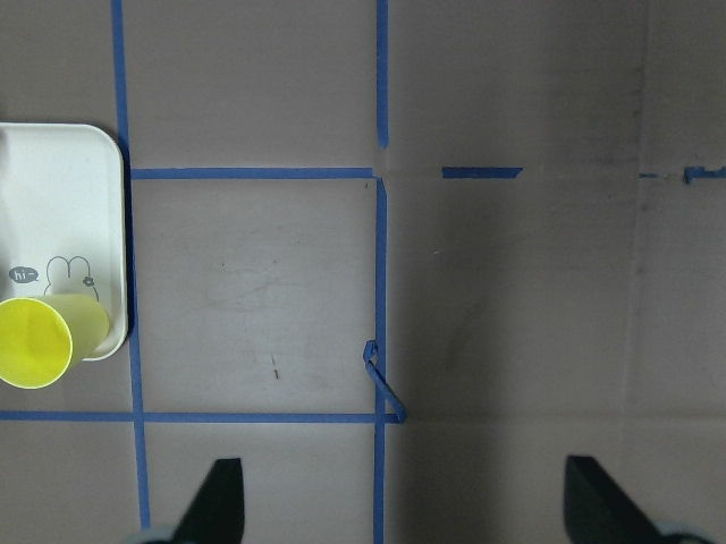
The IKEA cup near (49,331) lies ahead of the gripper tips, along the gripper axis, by 13 inches.
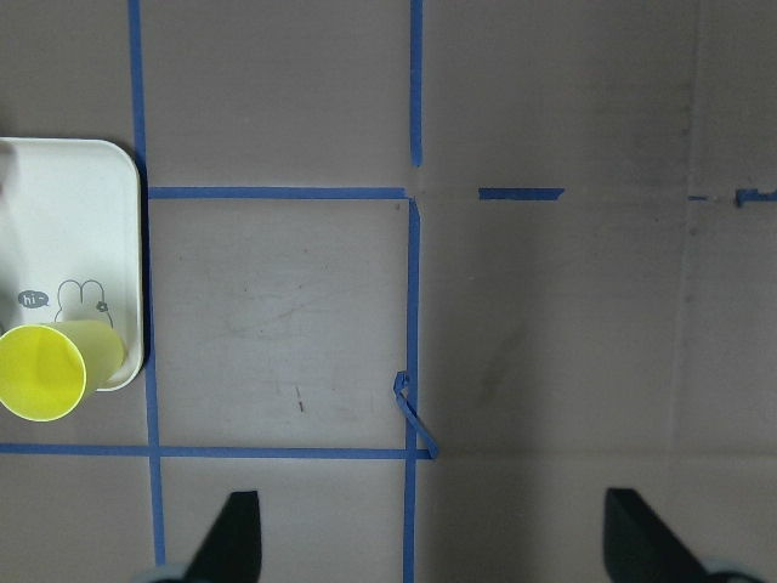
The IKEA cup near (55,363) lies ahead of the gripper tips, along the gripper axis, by 13 inches.
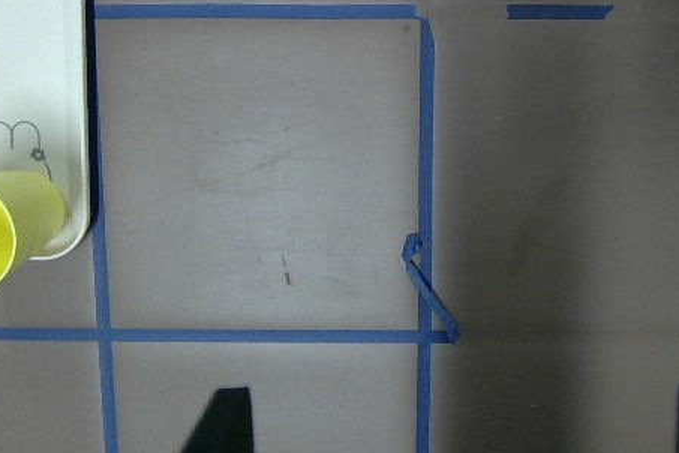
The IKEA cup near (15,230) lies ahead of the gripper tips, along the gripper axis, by 10 inches.
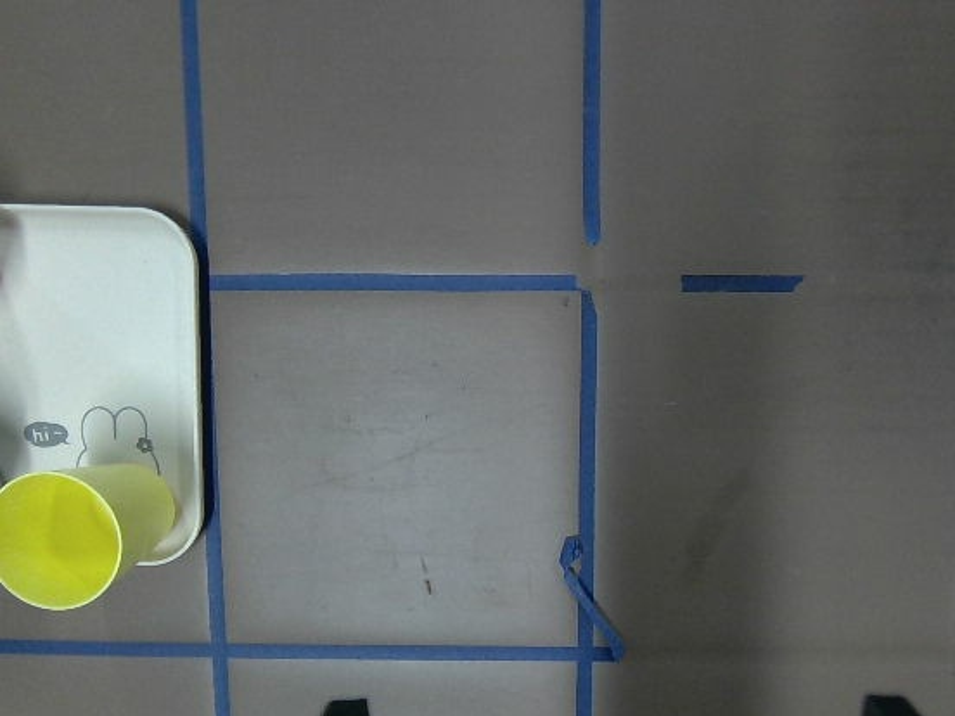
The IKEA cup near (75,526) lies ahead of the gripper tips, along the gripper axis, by 13 inches.
